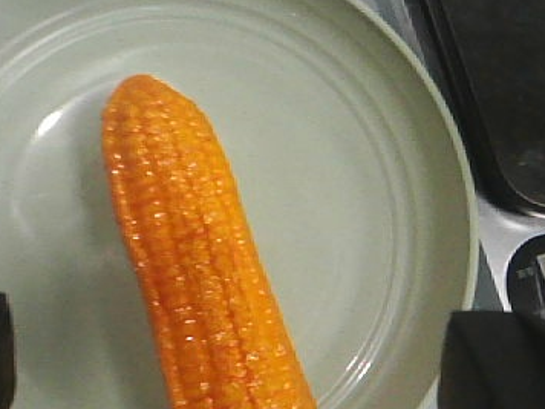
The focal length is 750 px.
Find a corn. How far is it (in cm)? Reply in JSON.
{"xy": [242, 405], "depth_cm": 20.7}
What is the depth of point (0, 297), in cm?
10.5
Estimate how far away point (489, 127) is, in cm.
25.1
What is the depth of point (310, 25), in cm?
27.6
